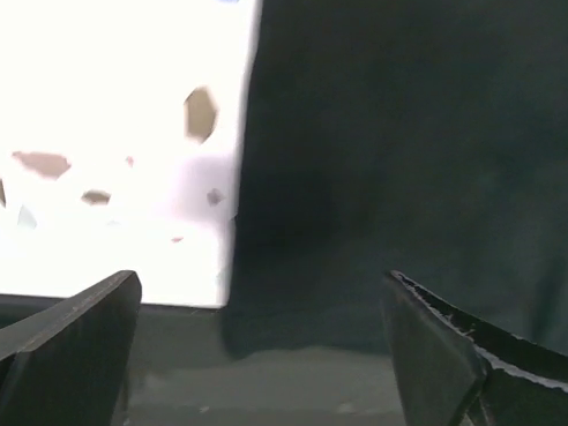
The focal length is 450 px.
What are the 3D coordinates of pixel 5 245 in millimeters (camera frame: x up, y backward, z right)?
(-13, -179, -112)

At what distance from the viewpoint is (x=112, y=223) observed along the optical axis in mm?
178

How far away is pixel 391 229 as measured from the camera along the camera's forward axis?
0.191 metres

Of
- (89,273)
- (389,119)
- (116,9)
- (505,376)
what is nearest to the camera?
(505,376)

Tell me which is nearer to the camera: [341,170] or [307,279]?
[341,170]

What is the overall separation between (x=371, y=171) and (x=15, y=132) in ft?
0.430

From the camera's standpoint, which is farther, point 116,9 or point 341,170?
point 341,170

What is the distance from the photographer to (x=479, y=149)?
0.176 meters

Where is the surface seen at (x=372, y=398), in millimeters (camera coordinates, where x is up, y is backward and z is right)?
(-99, -240, 47)

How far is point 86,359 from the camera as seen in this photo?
107 millimetres

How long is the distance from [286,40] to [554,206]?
0.442 ft

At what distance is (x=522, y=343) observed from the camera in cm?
8.7

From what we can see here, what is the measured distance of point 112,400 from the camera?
0.125m

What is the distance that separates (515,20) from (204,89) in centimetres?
10.9

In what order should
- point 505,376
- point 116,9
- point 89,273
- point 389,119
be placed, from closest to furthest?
point 505,376, point 116,9, point 389,119, point 89,273

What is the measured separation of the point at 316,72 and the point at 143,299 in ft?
0.401

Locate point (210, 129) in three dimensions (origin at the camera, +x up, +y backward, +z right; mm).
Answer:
(30, -163, -27)

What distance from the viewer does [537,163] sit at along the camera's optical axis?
0.181m

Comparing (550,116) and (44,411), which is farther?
(550,116)

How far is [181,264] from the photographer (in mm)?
192

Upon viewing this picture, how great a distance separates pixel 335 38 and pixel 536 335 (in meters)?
0.185

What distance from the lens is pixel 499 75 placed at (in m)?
0.161
